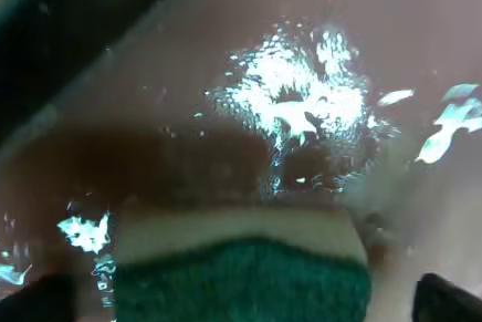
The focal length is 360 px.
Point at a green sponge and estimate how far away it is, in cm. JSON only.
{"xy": [245, 299], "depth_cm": 7.4}
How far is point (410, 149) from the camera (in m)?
0.092
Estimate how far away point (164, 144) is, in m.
0.082
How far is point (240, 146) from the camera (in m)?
0.085
